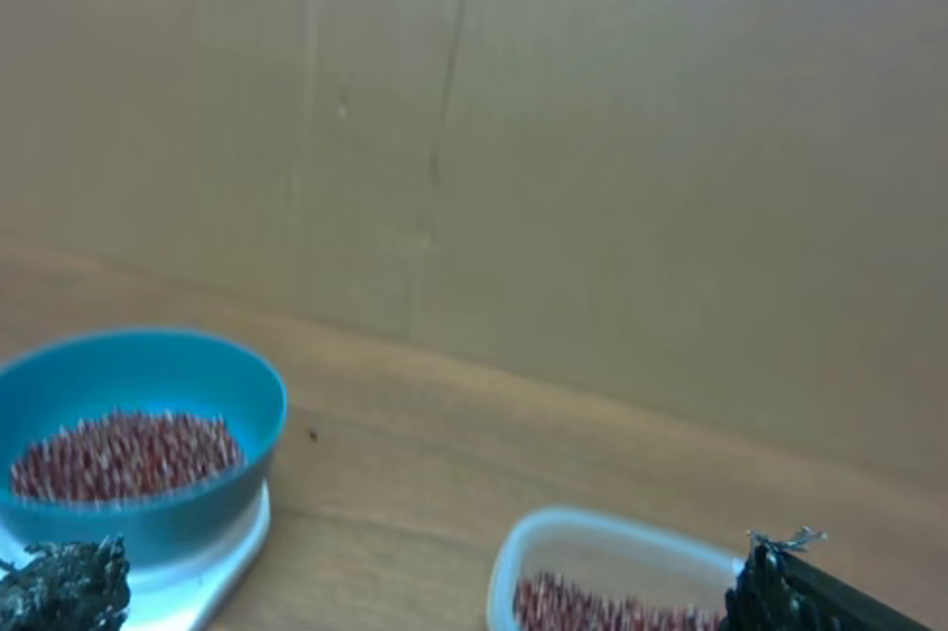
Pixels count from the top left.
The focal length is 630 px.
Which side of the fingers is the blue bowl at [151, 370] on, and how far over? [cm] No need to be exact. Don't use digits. Left by nineteen centimetres.
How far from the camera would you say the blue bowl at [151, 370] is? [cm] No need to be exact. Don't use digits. Forty-two centimetres.
